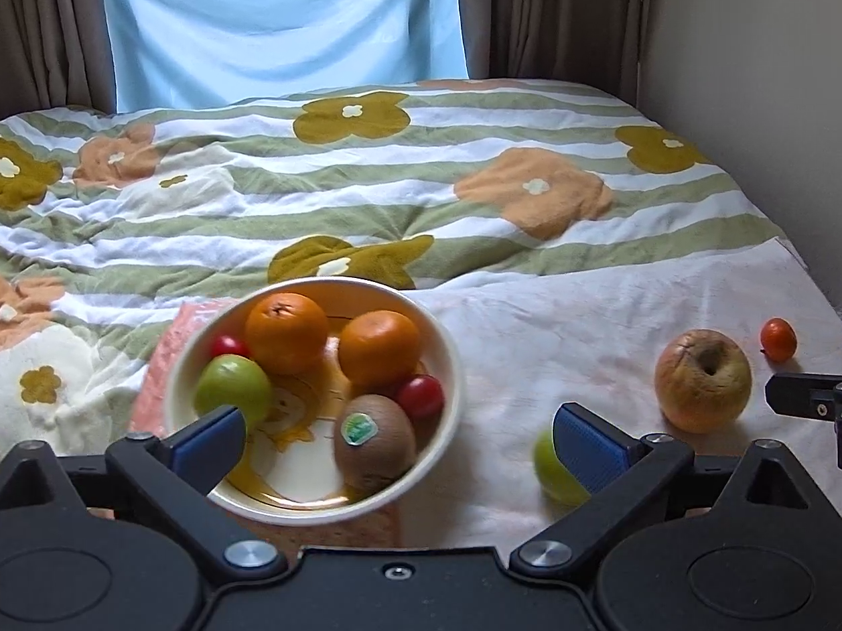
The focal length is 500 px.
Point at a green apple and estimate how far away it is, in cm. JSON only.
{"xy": [232, 390], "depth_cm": 29.5}
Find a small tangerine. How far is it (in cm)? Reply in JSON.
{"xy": [779, 338], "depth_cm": 33.2}
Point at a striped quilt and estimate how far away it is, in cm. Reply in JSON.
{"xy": [341, 180], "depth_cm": 91.8}
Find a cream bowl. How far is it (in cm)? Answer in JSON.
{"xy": [448, 360], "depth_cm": 32.8}
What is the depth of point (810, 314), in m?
0.371
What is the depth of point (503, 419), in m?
0.326
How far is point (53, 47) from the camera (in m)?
1.071
